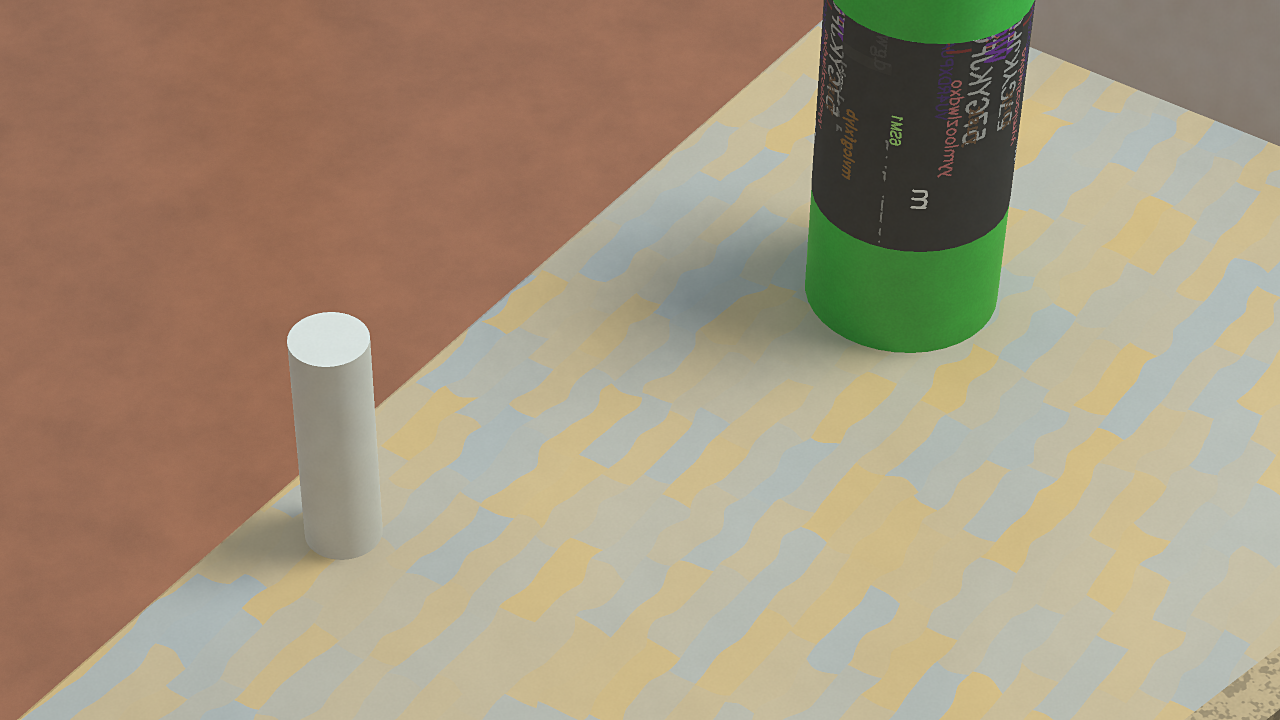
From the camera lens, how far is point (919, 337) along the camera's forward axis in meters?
0.873

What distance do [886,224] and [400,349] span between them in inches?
53.74

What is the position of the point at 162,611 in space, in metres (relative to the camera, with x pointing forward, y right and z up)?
(0.794, -0.131, -0.069)

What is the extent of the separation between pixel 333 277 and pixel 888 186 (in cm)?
144.6

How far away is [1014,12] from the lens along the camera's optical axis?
805 millimetres

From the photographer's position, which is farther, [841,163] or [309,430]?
[841,163]

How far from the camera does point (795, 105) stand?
97.0 centimetres

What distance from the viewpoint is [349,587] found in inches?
31.55

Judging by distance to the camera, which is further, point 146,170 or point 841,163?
point 146,170

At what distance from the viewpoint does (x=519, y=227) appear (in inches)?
90.42

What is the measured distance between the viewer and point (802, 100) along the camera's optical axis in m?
0.972

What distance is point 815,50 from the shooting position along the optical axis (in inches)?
39.11

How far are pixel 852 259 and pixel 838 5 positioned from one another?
0.085 meters

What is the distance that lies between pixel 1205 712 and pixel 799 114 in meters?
0.392

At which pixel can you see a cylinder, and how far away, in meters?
[336,434], 0.777 meters

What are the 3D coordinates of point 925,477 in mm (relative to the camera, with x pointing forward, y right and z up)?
(837, 83, -34)

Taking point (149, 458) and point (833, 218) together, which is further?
point (149, 458)

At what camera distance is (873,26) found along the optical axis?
2.637 ft
